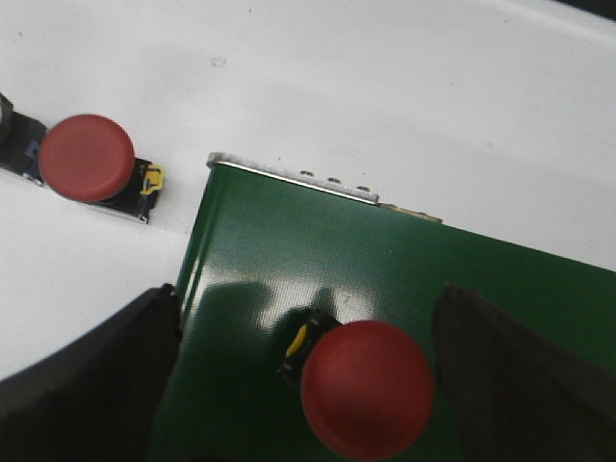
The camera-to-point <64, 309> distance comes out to 0.262 meters.
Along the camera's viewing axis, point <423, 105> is 0.315 meters out.
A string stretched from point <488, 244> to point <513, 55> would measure 0.171 meters.
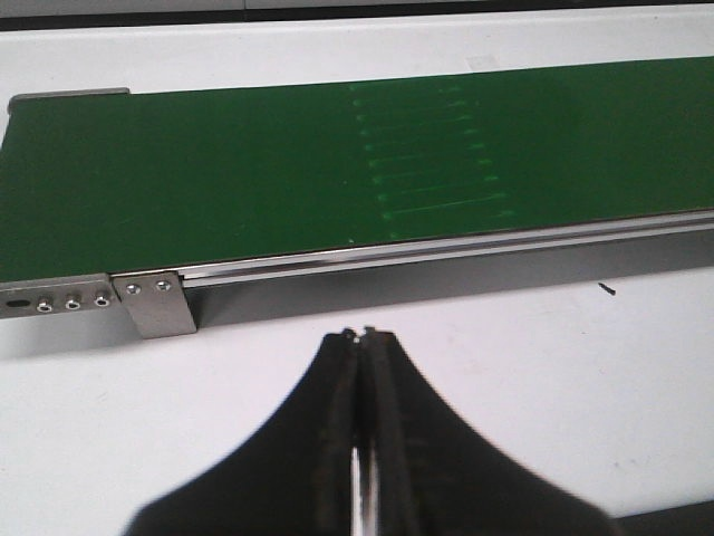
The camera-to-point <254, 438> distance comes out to 0.073 meters.
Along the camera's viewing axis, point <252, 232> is 0.320 meters out.
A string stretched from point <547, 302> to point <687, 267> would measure 0.118 meters.
